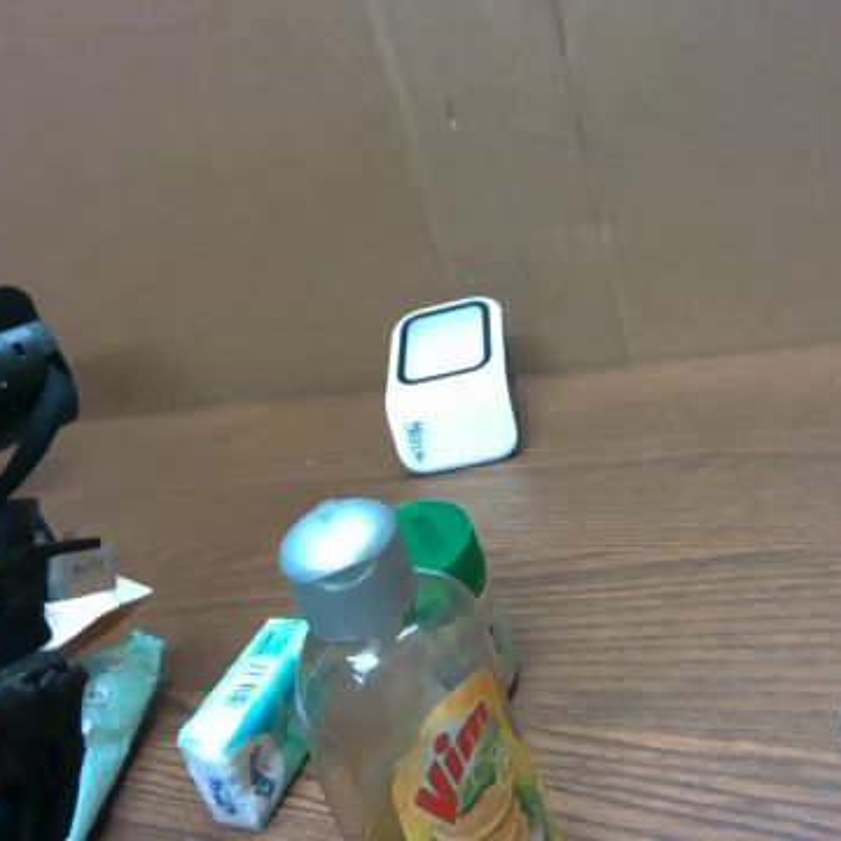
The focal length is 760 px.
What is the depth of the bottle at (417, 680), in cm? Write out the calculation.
Real span ≈ 5.3 cm
Edge pixels: (303, 721), (490, 654)
Span in pixels = √((490 − 303)² + (721 − 654)²) = 199 px
Depth = focal length × real span ÷ span in pixels = 760 × 5.3 ÷ 199 = 20.2 cm
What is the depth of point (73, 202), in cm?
78.1
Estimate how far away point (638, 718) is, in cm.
31.4
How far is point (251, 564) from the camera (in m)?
0.508
